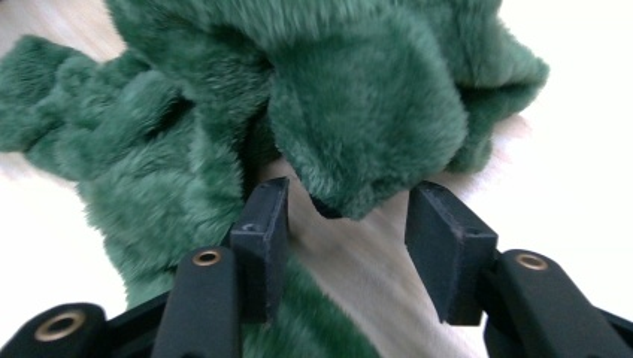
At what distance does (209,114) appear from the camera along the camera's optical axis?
11.0cm

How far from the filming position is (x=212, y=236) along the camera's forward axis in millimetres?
101

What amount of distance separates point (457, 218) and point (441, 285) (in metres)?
0.016

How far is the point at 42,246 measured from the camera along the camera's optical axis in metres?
0.140

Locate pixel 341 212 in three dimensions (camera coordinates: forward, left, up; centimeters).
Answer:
(10.4, -0.8, -1.1)

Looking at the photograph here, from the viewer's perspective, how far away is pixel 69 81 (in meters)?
0.154

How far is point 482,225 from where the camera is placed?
0.069 m

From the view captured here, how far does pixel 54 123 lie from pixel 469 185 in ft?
0.610

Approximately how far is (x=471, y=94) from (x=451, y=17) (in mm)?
32

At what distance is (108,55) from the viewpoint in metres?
0.191

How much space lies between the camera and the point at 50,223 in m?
0.145

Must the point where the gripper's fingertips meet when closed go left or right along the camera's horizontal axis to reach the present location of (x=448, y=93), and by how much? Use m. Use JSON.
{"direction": "right", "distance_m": 0.027}

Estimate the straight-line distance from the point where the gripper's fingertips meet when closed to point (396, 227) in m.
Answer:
0.026

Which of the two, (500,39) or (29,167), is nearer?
(500,39)

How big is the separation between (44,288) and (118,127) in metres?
0.074

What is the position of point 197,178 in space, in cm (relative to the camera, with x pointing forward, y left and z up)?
(11.7, 4.3, 0.0)

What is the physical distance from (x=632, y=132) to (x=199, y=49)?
0.161 meters

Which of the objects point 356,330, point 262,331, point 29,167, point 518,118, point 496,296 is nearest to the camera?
point 496,296

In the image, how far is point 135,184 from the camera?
120mm

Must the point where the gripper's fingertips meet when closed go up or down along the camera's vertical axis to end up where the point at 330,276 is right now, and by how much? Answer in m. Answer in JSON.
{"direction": "down", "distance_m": 0.029}

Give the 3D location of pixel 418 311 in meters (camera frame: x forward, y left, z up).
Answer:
(0.108, -0.034, -0.044)

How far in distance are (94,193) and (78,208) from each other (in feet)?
0.115

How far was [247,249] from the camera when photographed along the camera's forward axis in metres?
0.068

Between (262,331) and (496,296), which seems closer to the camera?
(496,296)

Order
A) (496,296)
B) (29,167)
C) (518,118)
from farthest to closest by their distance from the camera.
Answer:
(29,167), (518,118), (496,296)

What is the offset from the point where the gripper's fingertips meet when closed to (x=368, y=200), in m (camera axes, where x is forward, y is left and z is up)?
(-0.012, -0.007, 0.000)

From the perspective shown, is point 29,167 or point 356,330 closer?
point 356,330
